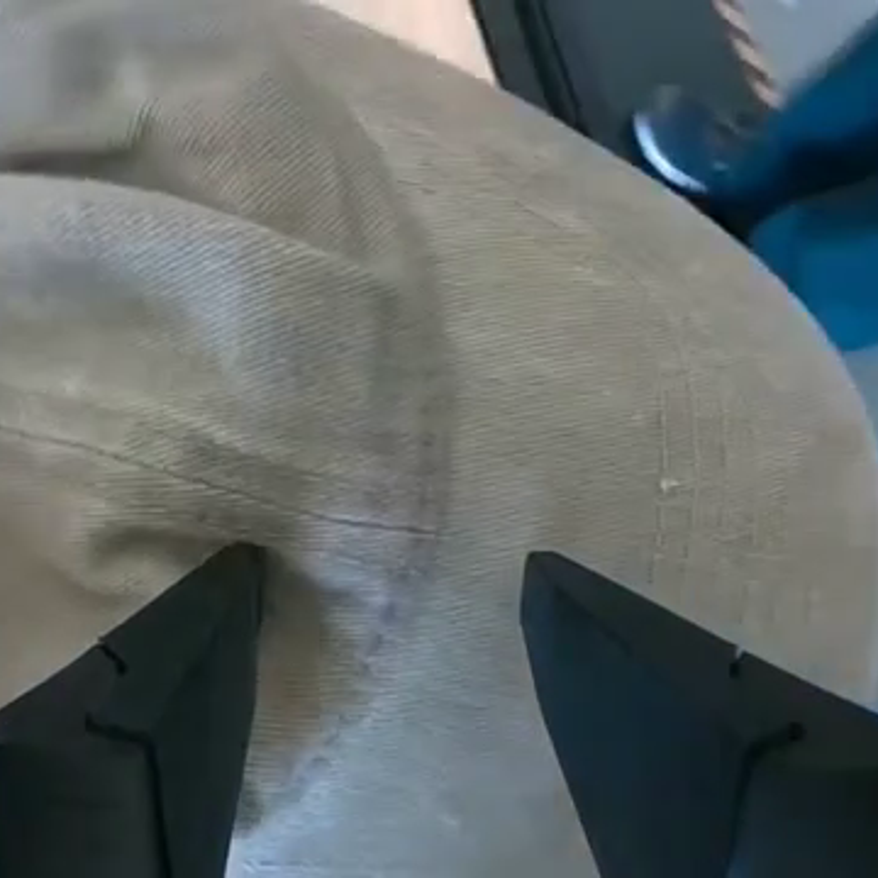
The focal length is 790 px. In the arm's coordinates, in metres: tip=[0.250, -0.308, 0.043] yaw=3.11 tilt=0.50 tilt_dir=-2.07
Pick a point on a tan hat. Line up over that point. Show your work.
Tan hat: pixel (57, 293)
Where the gripper would land: (374, 577)
Error right in the picture ≈ -0.048 m
Error up in the picture ≈ 0.042 m
Picture right, in the arm's axes = (cos(yaw), sin(yaw)) = (cos(3.11), sin(3.11)) = (-1.000, 0.032)
Picture up, in the arm's axes = (-sin(yaw), cos(yaw)) = (-0.032, -1.000)
Move = error right × picture right + error up × picture up = -0.048 × (-1.000, 0.032) + 0.042 × (-0.032, -1.000) = (0.047, -0.044) m
Goal = tip + move = (0.250, -0.308) + (0.047, -0.044) = (0.297, -0.352) m
Distance to move = √(0.047² + (-0.044)²) = 0.064 m
Already lined up (within 0.02 m)? 0.064 ≥ 0.02, so no
